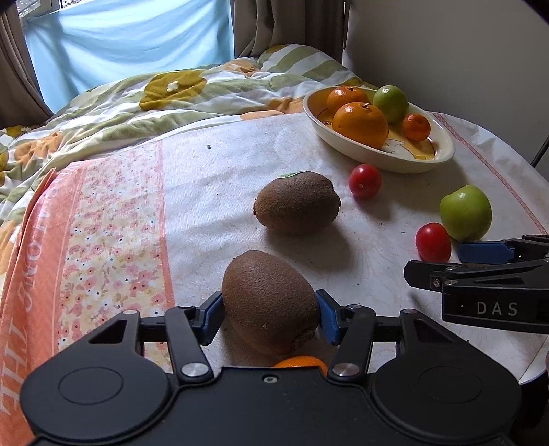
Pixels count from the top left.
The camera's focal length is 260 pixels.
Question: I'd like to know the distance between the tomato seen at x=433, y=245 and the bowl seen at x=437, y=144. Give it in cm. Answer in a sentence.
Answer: As the crow flies, the tomato seen at x=433, y=245 to the bowl seen at x=437, y=144 is 18.9 centimetres.

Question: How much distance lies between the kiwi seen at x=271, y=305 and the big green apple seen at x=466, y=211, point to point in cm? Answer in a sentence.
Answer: The segment joining the kiwi seen at x=271, y=305 and the big green apple seen at x=466, y=211 has a length of 18.4 centimetres.

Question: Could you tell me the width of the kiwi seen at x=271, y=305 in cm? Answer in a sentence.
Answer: The kiwi seen at x=271, y=305 is roughly 4.7 centimetres across.

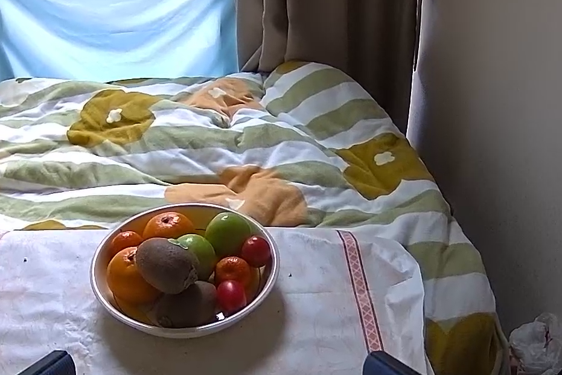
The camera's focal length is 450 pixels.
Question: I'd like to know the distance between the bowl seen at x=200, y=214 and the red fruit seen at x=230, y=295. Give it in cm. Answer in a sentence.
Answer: As the crow flies, the bowl seen at x=200, y=214 to the red fruit seen at x=230, y=295 is 15.2 centimetres.

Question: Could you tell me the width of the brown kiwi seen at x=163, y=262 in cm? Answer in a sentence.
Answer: The brown kiwi seen at x=163, y=262 is roughly 4.5 centimetres across.

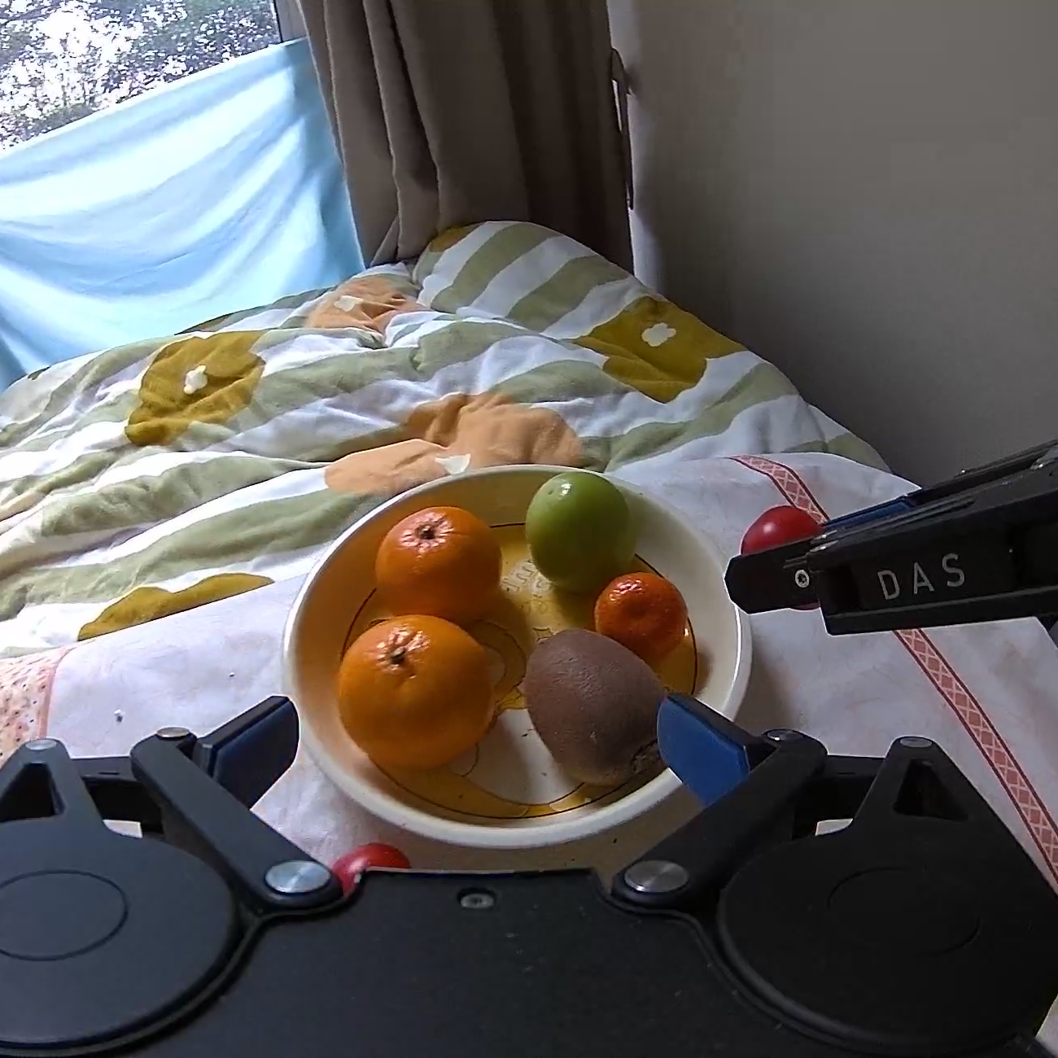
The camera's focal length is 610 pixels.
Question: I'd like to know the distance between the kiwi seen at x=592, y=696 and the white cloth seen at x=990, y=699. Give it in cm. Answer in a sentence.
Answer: As the crow flies, the kiwi seen at x=592, y=696 to the white cloth seen at x=990, y=699 is 21.7 centimetres.

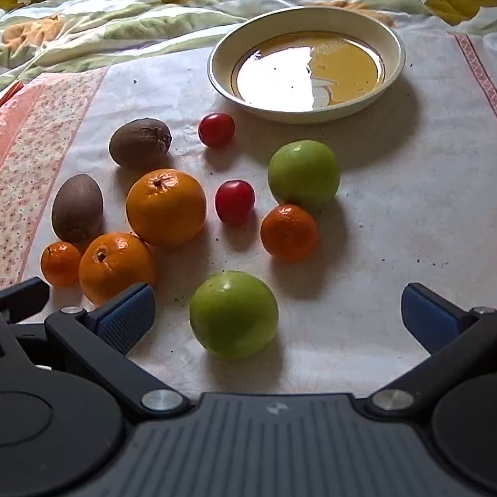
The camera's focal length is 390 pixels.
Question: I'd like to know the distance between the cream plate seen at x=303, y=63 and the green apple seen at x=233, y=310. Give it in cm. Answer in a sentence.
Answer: As the crow flies, the cream plate seen at x=303, y=63 to the green apple seen at x=233, y=310 is 29.1 centimetres.

